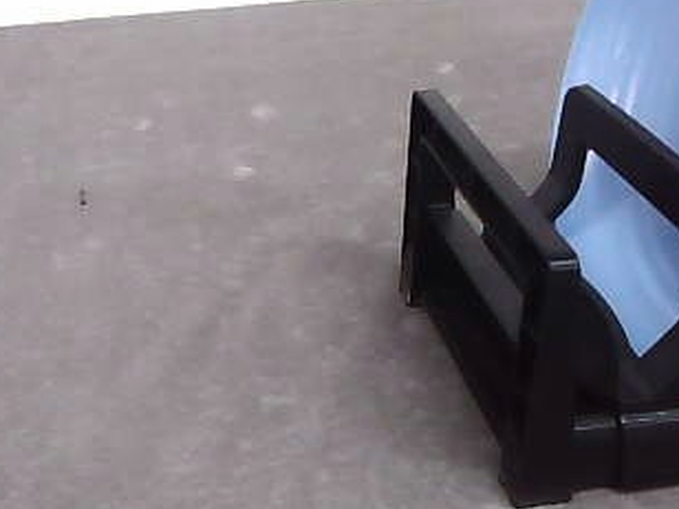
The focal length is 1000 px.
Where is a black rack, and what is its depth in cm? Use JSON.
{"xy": [585, 413], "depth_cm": 27.9}
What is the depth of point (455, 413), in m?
0.32
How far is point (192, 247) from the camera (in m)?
0.42
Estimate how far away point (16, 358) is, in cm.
35.9
